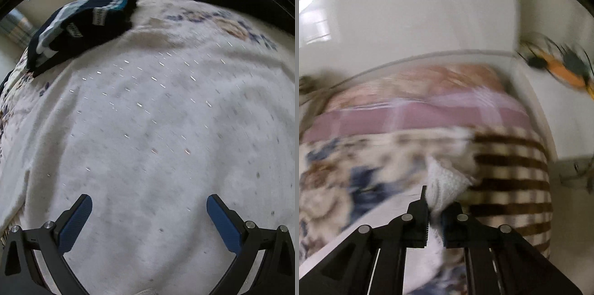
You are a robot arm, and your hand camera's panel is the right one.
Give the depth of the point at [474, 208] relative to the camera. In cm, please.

16.7cm

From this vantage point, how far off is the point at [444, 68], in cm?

47.4cm

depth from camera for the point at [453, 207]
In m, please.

0.089m

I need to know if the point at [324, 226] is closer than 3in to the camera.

no

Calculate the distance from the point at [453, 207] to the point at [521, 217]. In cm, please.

13.5cm

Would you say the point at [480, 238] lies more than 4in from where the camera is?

no

